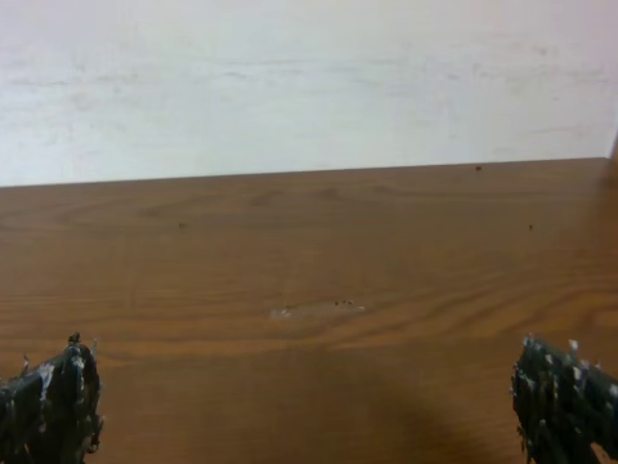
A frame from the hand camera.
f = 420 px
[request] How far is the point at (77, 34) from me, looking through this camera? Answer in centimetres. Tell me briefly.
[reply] The depth is 50.0 centimetres.
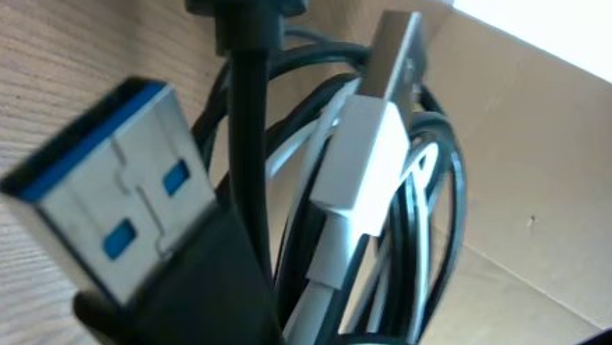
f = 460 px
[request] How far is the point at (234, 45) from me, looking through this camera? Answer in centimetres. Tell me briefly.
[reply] The depth is 7.6 centimetres.
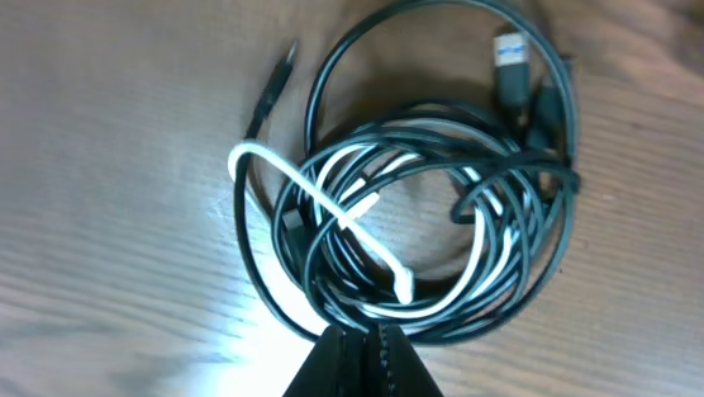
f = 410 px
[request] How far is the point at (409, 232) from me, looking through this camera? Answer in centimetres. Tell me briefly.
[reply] The depth is 20.4 centimetres.
